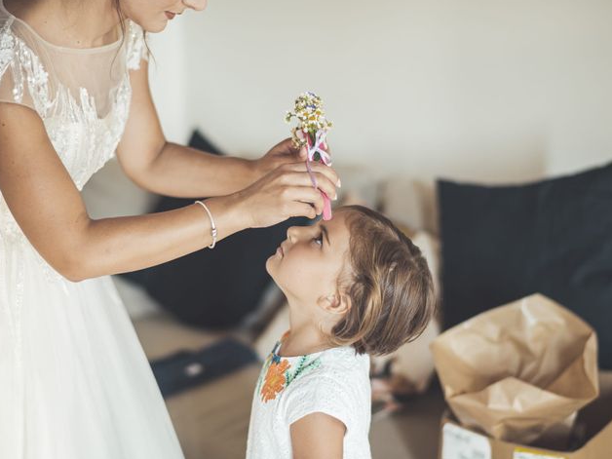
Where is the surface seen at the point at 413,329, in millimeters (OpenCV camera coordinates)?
(208, 194, 1431)

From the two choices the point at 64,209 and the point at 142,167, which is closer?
the point at 64,209

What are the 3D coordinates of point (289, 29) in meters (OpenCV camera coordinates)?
(-0.06, -0.77, 2.85)

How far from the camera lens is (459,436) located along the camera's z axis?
1632mm

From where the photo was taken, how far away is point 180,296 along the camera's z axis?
2.63m

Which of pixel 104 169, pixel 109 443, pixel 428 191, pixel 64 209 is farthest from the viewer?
pixel 104 169

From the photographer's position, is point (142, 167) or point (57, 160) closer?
point (57, 160)

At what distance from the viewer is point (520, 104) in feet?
7.56

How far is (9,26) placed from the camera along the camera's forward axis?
1221 mm

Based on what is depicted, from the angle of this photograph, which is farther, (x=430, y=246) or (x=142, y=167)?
(x=430, y=246)

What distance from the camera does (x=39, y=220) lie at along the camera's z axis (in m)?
1.14

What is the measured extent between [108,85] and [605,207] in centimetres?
125

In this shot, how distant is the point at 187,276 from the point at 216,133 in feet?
2.76

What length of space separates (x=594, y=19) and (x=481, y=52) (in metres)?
0.36

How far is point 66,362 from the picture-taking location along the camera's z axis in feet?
4.52

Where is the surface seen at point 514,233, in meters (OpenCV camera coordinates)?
(0.56, 0.01, 1.99)

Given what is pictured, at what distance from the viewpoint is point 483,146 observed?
7.89 feet

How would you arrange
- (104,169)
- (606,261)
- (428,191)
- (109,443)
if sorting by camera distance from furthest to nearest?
(104,169) → (428,191) → (606,261) → (109,443)

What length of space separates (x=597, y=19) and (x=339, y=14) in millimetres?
928

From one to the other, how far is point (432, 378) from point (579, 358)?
573 millimetres

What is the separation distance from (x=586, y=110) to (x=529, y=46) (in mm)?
264

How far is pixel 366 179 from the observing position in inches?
97.0

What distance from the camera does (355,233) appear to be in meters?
1.42
